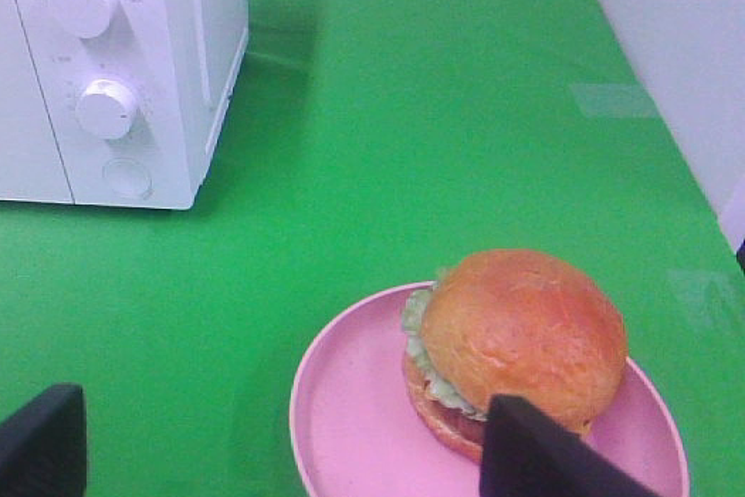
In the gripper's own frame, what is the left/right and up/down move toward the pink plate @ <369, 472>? right 47 mm, then down 176 mm
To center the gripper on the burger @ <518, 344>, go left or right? right
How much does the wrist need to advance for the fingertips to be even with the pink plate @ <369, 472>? 217 mm
